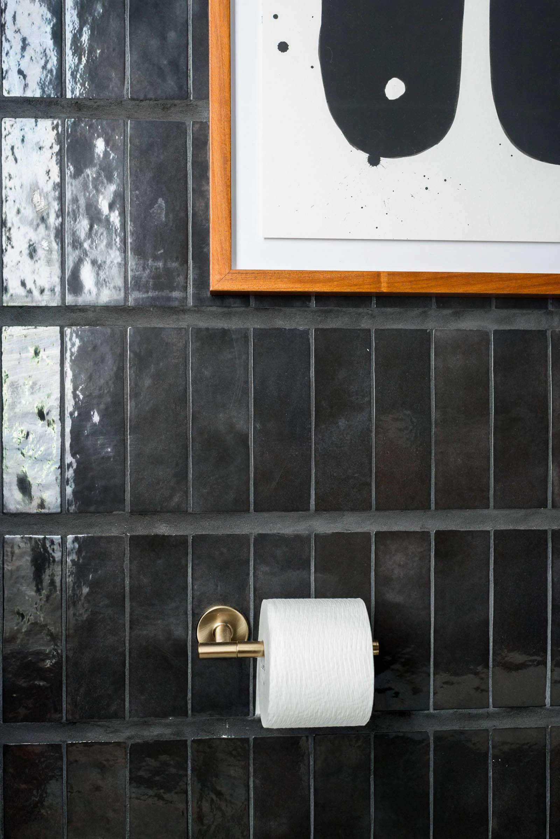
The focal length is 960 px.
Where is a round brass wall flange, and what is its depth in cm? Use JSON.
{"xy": [222, 620], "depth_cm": 97.1}
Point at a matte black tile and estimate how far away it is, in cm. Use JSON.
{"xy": [95, 627], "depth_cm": 96.9}
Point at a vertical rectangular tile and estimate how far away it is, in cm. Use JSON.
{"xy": [95, 211], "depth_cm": 96.3}
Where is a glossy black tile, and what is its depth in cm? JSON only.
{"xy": [159, 214], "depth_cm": 96.7}
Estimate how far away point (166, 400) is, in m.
0.97
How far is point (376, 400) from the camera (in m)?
0.99
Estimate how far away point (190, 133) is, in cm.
96.7
